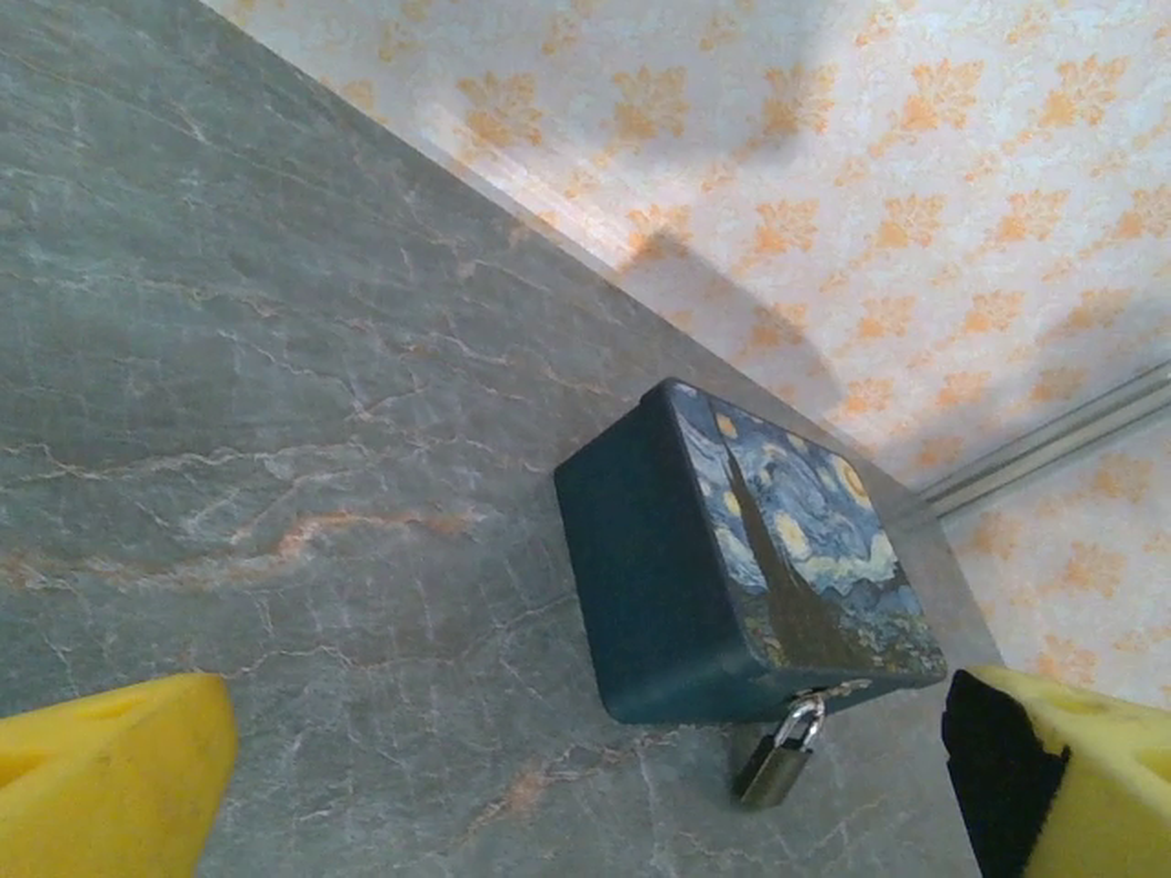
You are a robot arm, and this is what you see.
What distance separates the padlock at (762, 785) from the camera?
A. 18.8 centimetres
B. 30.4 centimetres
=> B.
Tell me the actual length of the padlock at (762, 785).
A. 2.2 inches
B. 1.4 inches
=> A.
